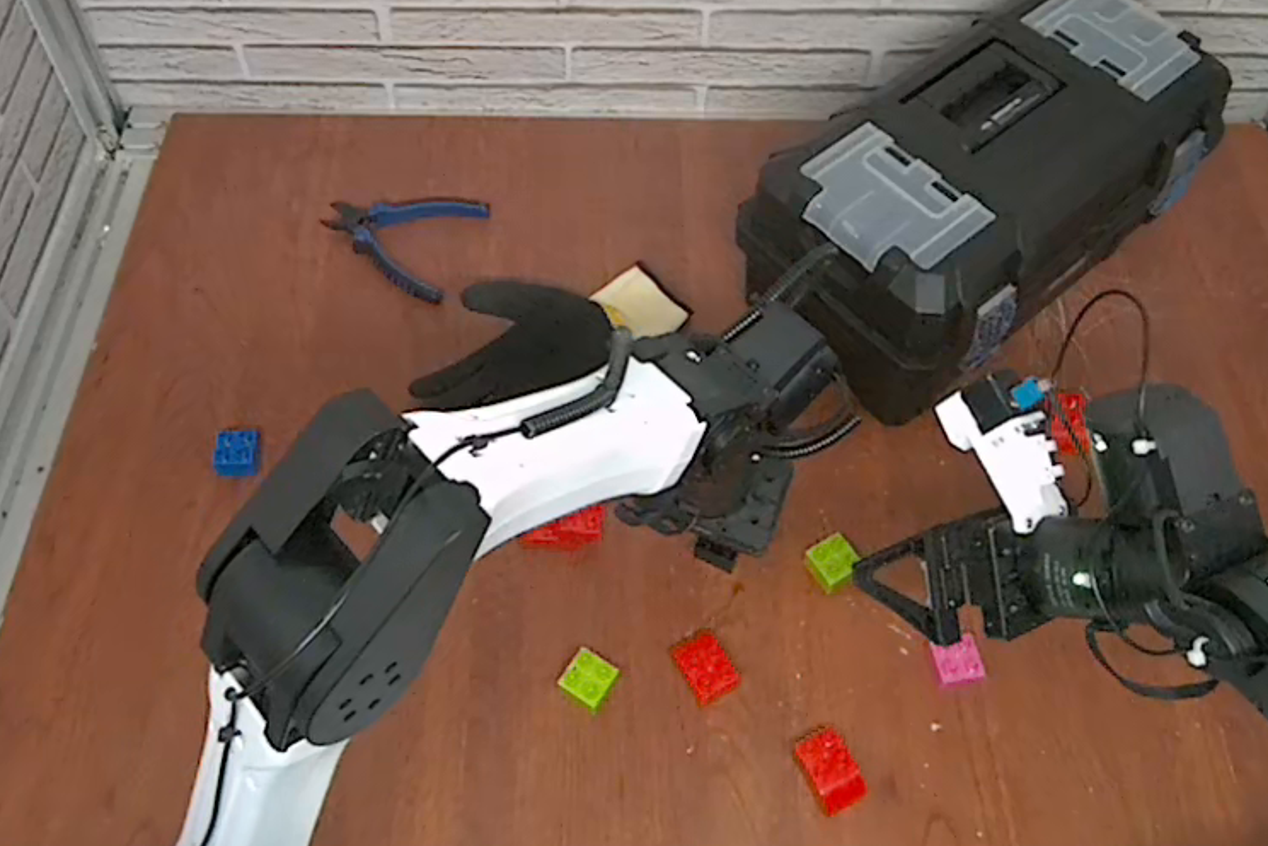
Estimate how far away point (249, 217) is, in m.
1.154
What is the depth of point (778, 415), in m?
0.767
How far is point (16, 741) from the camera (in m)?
0.860
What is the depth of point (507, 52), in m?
1.214
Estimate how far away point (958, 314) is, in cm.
89.5
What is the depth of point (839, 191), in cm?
93.9
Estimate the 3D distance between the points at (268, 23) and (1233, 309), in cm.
92.8
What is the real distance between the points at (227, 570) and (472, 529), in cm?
11.6
